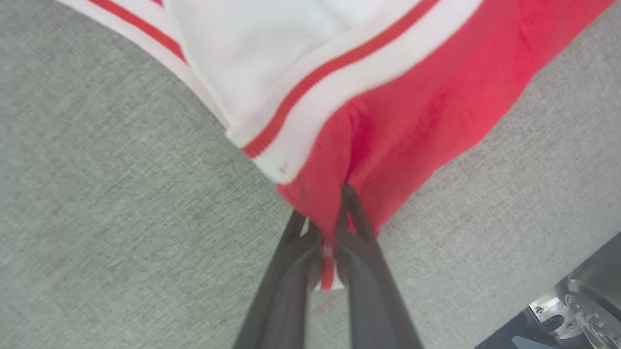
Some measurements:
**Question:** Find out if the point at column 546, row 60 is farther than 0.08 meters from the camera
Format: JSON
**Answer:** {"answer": true}

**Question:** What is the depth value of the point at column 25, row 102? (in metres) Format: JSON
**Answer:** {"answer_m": 0.117}

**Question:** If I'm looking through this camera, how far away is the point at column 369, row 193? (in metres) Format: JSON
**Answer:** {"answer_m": 0.117}

